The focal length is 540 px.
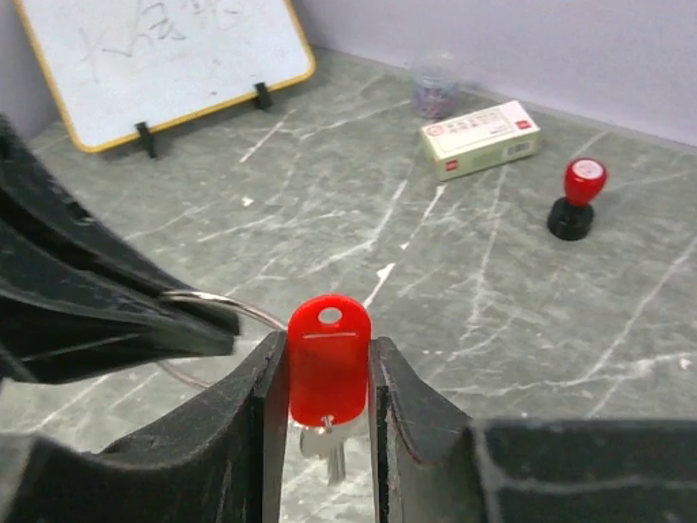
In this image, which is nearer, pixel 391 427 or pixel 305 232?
pixel 391 427

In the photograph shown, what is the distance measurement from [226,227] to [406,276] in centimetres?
19.8

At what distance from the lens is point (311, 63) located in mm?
670

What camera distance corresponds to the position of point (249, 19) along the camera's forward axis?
0.663 m

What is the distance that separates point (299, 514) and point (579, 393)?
0.237 meters

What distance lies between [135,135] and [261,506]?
1.998 ft

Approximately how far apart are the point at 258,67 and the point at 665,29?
44.0 centimetres

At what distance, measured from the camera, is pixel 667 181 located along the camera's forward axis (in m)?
0.544

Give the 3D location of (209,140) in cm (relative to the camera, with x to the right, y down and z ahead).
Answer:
(-16.7, -14.5, 64.9)

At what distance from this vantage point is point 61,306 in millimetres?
174

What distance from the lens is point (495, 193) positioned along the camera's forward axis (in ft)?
1.823

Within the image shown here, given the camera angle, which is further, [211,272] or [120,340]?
[211,272]

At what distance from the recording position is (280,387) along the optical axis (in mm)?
125

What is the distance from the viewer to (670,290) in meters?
0.468

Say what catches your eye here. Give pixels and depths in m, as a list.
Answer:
- red plastic-headed key [328, 353]: 0.142 m

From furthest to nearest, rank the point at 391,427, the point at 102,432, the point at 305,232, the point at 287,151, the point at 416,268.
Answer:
the point at 287,151 > the point at 305,232 > the point at 416,268 > the point at 102,432 > the point at 391,427

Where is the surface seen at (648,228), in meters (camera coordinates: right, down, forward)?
(0.289, -0.031, 0.510)

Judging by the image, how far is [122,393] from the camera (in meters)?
0.458
